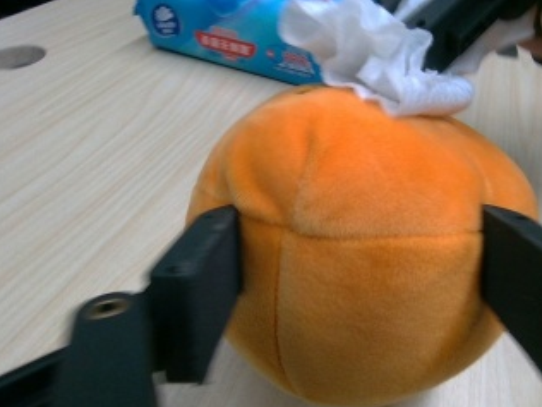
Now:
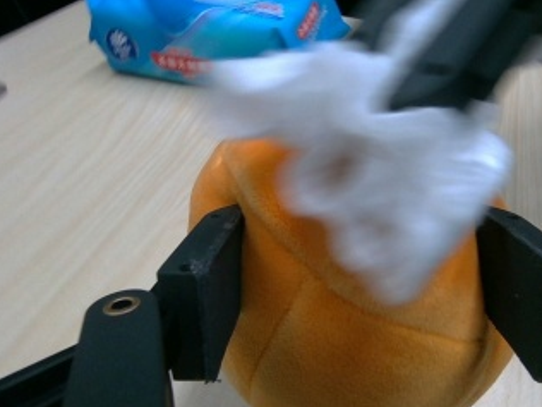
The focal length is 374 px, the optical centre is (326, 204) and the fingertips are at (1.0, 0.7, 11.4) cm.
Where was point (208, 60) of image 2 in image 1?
[252, 44]
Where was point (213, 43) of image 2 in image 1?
[260, 27]
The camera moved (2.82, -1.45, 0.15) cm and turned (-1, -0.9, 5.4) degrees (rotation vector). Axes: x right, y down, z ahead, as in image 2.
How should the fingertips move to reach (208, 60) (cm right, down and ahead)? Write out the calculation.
In image 1: (252, 44)
Lens distortion: small
With the camera's turn undone = (252, 44) rotated by (1, 0.9, -5.4) degrees = (242, 44)
Shift in x = 242 - 208 = 34 px
Pixels from centre = 242 - 326 = -84 px
Depth = (focal length * move right - pixels from centre * move ahead) / shift = (374 * 2.82 - (-84) * 0.15) / 34 = (1054.68 - (-12.6)) / 34 = 1067.28 / 34 = 31.4 cm
Right of the camera = (x - centre x) * depth / focal length = (208 - 326) * 31.4 / 374 = -9.9 cm
Down from the camera = (y - centre y) * depth / focal length = (60 - 204) * 31.4 / 374 = -12.1 cm
From the fingertips = (right, down, depth) - fingertips = (-9.9, -12.1, 31.4) - (1.0, 0.7, 11.4) = (-10.9, -12.8, 20.0) cm
Is that point where the fingertips would close? no
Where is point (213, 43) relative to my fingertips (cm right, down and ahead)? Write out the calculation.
In image 1: (260, 27)
Lens distortion: small
With the camera's turn undone = (260, 27) rotated by (1, 0.9, -5.4) degrees = (249, 26)
Shift in x = 249 - 213 = 36 px
Pixels from centre = 249 - 326 = -77 px
Depth = (focal length * move right - pixels from centre * move ahead) / shift = (374 * 2.82 - (-77) * 0.15) / 36 = (1054.68 - (-11.55)) / 36 = 1066.23 / 36 = 29.6 cm
Right of the camera = (x - centre x) * depth / focal length = (213 - 326) * 29.6 / 374 = -8.9 cm
Down from the camera = (y - centre y) * depth / focal length = (43 - 204) * 29.6 / 374 = -12.7 cm
From the fingertips = (right, down, depth) - fingertips = (-8.9, -12.7, 29.6) - (1.0, 0.7, 11.4) = (-9.9, -13.4, 18.2) cm
Is that point where the fingertips would close? no
